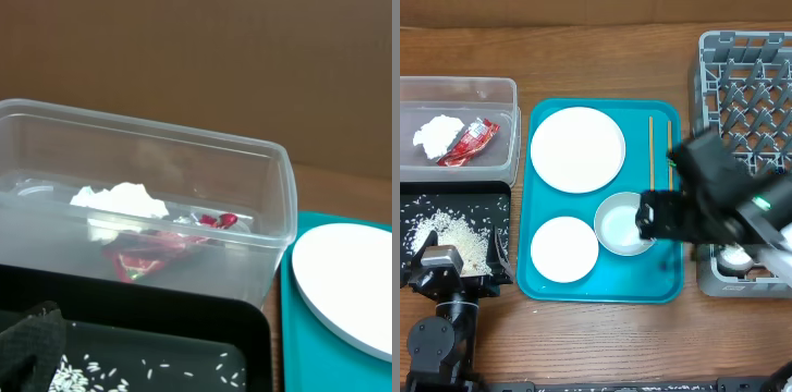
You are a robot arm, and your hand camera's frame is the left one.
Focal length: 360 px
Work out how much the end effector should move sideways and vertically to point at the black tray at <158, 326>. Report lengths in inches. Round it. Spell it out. Two inches to the left; six inches down
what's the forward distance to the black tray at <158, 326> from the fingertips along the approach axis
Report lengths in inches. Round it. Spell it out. Five inches
